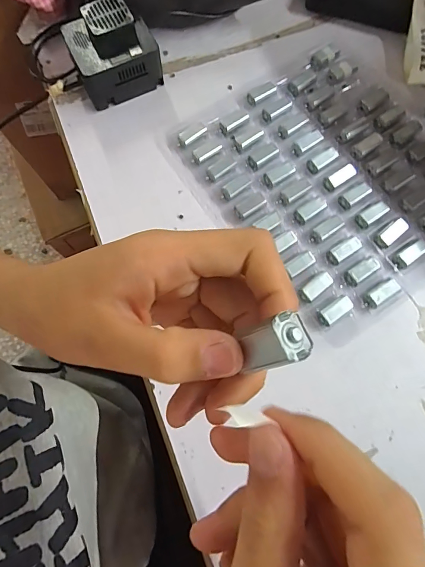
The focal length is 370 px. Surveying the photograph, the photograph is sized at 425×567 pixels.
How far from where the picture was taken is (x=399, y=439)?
0.962ft

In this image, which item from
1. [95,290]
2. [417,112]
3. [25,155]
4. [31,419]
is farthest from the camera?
[25,155]

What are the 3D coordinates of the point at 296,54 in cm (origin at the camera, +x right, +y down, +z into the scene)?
(8.8, -24.1, 38.9)

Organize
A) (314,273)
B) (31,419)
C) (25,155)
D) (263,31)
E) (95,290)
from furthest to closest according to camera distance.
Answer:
1. (25,155)
2. (263,31)
3. (314,273)
4. (31,419)
5. (95,290)

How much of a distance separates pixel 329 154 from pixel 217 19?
0.208 m

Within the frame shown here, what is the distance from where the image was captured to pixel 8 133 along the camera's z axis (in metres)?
0.551

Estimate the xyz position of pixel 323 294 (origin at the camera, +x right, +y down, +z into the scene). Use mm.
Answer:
(93, 9, 314)

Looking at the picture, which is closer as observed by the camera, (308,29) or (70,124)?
(70,124)

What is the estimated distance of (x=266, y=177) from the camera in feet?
1.140

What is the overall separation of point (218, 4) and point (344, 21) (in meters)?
0.141

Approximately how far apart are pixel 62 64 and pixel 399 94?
35.1cm

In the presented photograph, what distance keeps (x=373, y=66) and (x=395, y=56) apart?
0.091 ft

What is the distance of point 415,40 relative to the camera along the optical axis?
382 millimetres

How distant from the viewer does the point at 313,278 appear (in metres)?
0.318

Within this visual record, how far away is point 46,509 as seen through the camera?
21.4cm

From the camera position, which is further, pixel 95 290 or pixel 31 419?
pixel 31 419

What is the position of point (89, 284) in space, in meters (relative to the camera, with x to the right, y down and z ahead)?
(-0.046, 0.001, 0.136)

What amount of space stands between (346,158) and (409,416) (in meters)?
0.232

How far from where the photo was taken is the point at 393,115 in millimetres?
366

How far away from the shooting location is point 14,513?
0.654ft

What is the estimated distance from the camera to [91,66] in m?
0.337

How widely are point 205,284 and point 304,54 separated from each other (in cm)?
35.6

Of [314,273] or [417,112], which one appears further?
[417,112]
